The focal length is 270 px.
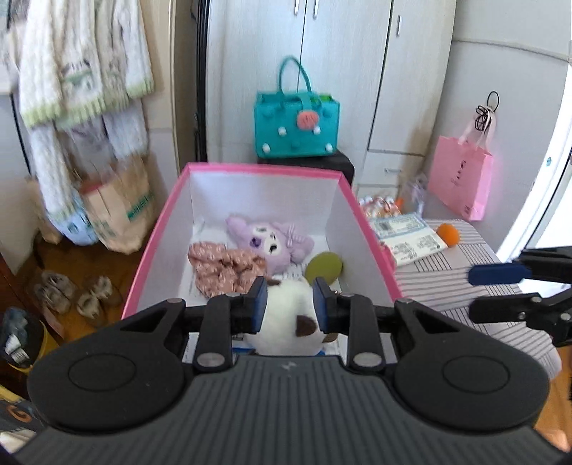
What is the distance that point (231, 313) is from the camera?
9.4 centimetres

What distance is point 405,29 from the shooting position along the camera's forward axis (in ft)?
2.59

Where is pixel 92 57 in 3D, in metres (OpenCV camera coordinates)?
(-0.571, -0.479, 0.507)

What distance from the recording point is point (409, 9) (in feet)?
2.40

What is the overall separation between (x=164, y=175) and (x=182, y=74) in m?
0.47

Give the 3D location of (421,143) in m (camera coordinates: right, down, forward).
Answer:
(0.639, -0.370, 1.124)

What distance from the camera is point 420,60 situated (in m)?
0.87

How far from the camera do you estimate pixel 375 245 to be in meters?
0.23

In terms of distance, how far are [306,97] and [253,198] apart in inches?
24.09

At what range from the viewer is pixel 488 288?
329 mm

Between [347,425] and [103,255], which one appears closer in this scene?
[347,425]

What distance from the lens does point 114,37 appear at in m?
0.59

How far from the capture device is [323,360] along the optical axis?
5.5 cm

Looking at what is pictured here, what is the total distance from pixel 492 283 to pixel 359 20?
1.01 m

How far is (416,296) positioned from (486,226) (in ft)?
2.36

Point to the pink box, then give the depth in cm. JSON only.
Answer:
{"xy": [371, 235], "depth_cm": 24.1}

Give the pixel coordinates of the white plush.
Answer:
(284, 323)

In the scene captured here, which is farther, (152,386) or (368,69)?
(368,69)

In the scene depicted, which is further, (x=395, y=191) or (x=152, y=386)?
(x=395, y=191)
